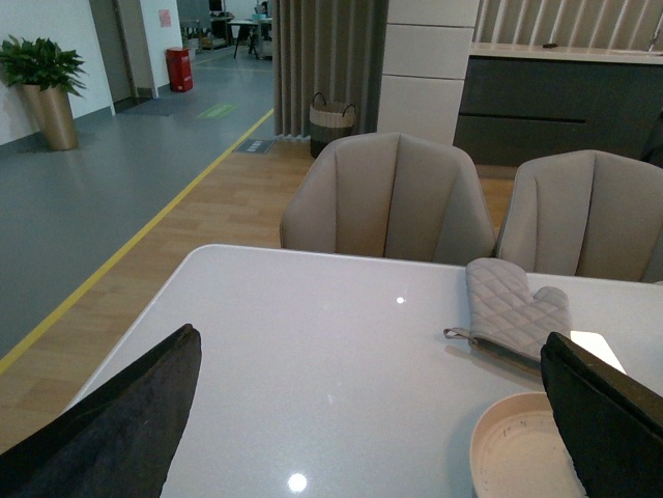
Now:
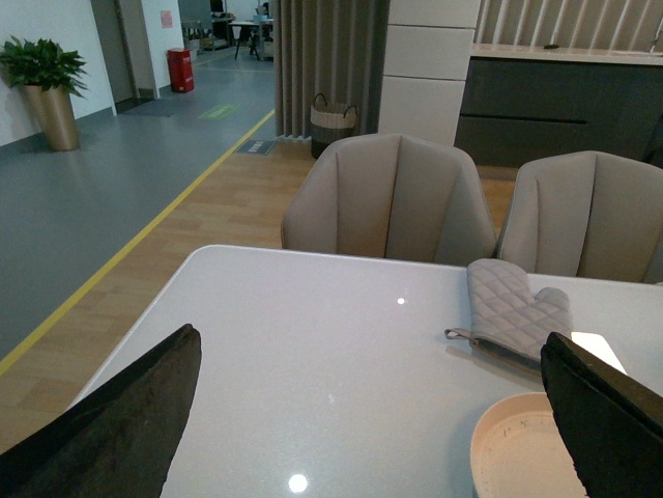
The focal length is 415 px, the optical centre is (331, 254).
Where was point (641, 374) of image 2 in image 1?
[641, 373]
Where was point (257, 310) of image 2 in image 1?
[256, 310]
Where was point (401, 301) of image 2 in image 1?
[400, 300]
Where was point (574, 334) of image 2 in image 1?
[573, 333]
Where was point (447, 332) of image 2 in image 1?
[445, 332]
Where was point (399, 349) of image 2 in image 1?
[398, 348]
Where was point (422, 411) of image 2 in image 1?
[421, 410]
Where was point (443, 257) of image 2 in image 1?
[442, 257]
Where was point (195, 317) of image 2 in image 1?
[194, 317]
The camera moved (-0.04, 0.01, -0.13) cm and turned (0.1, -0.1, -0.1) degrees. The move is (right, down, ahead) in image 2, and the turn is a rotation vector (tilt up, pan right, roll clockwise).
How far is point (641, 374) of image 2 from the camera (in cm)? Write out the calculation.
Same point in image 1: (641, 373)
Lens distortion: small
Corrected for the turn = (641, 373) rotated by (-0.1, 0.1, 0.1) degrees = (642, 374)
Shift in x = 642 - 641 = 1 px, too small to triangulate
Depth by eye ≈ 56.6 cm
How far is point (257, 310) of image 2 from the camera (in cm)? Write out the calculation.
Same point in image 1: (256, 310)
Lens distortion: small
Corrected for the turn = (256, 310) rotated by (-0.1, 0.1, 0.1) degrees = (257, 311)
Shift in y = 311 - 310 = 1 px, too small to triangulate
Depth by eye ≈ 67.1 cm
